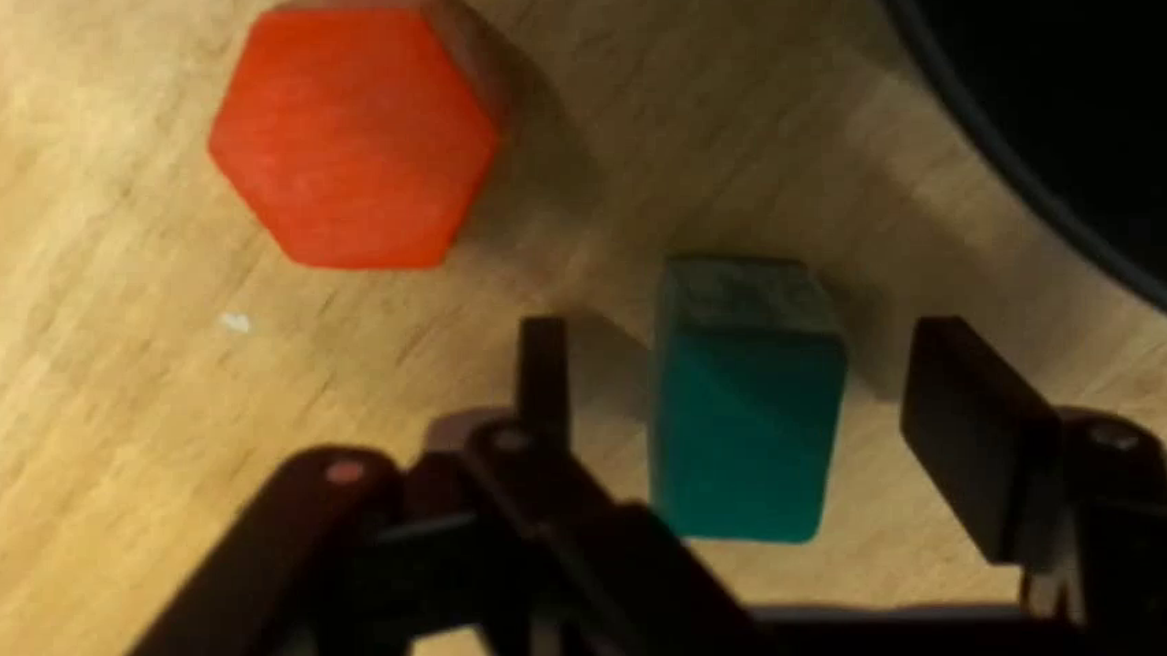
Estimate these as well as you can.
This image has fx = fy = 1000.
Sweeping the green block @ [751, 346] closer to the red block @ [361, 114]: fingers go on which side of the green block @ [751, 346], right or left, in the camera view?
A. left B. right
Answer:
B.
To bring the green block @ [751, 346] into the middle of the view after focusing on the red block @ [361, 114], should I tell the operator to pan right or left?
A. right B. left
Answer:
A.
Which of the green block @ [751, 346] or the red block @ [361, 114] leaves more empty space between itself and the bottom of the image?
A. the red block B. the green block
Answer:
A.
